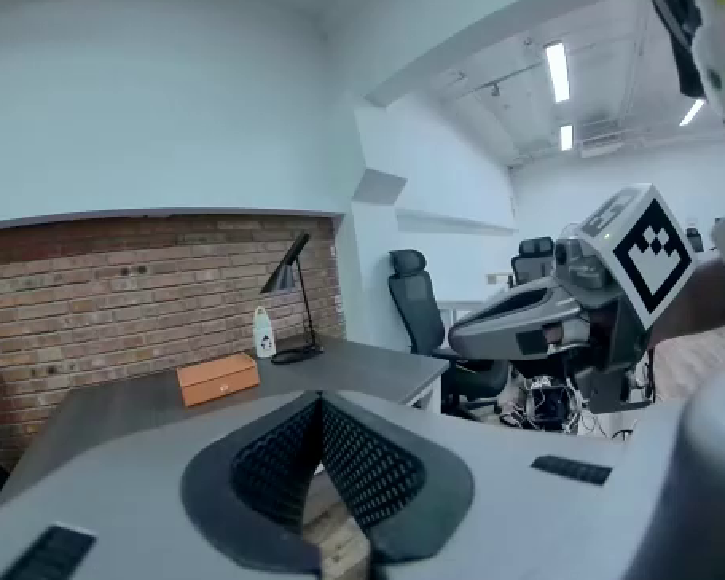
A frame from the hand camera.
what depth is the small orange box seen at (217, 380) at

about 64.3 centimetres

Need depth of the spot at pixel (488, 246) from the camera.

about 399.8 centimetres

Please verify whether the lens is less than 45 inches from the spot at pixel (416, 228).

no

